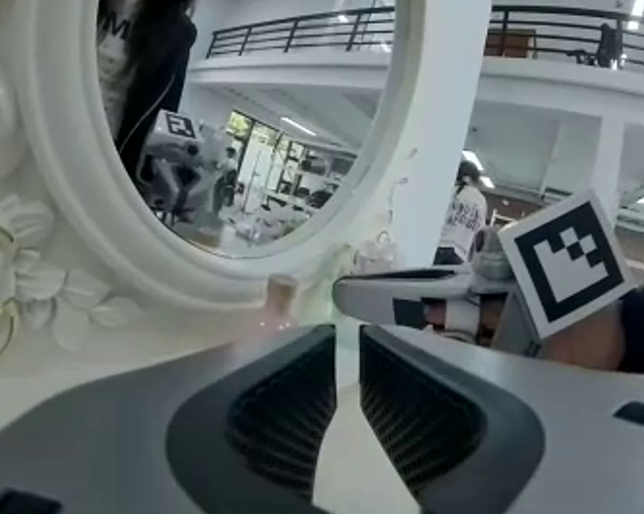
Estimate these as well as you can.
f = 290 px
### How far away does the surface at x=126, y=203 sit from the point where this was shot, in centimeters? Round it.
18 cm

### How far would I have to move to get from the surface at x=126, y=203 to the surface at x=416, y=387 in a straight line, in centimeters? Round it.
20 cm

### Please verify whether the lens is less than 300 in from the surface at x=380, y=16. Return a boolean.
true

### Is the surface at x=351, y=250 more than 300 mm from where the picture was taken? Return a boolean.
true

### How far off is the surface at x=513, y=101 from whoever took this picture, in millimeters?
2114 mm

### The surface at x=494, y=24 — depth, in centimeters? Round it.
219 cm

